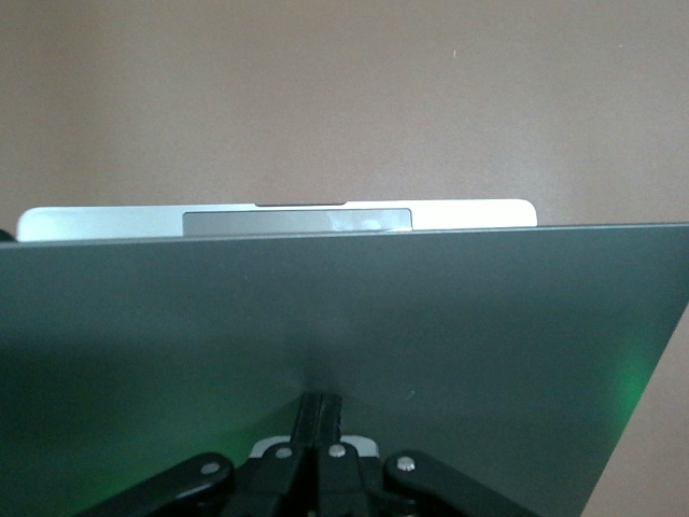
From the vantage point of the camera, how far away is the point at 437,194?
0.267 m

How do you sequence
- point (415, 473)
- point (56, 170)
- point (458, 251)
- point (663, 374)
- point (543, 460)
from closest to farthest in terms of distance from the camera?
1. point (415, 473)
2. point (458, 251)
3. point (543, 460)
4. point (56, 170)
5. point (663, 374)

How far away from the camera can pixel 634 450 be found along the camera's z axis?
10.61 inches

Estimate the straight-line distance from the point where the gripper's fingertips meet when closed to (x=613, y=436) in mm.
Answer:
120

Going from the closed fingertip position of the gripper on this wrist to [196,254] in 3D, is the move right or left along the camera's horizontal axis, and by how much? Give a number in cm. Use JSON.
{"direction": "left", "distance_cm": 3.4}

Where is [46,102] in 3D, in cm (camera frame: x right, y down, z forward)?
(-17.3, -9.2, 23.8)

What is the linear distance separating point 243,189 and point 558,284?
0.596ft

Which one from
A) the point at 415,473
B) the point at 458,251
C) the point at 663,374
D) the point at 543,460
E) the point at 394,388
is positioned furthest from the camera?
the point at 663,374

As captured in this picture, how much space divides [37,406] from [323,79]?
0.226 m

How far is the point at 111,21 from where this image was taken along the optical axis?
249 mm

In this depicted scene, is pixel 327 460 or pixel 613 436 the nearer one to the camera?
pixel 327 460

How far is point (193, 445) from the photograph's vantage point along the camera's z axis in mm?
158

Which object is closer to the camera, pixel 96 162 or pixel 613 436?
pixel 613 436

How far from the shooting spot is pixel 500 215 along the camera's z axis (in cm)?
26.8

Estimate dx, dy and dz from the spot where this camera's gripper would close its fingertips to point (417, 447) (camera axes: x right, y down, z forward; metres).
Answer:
(0.038, 0.011, 0.002)

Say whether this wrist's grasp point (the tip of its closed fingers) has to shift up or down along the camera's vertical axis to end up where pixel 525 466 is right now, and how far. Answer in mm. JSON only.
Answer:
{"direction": "down", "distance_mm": 24}

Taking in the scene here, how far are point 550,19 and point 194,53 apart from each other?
0.247 metres

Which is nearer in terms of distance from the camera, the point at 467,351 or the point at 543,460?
the point at 467,351

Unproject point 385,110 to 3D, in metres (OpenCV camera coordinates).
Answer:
(0.025, -0.099, 0.269)

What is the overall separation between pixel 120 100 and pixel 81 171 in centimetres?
4.8

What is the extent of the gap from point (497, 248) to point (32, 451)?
181mm

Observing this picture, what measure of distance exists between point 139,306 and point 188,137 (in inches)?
6.02

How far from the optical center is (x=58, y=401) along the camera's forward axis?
143 millimetres

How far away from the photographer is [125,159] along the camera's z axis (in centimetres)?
24.1

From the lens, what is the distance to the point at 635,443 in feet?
0.886

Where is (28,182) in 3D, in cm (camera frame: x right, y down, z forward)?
(-17.9, -4.5, 23.2)

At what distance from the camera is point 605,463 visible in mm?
179
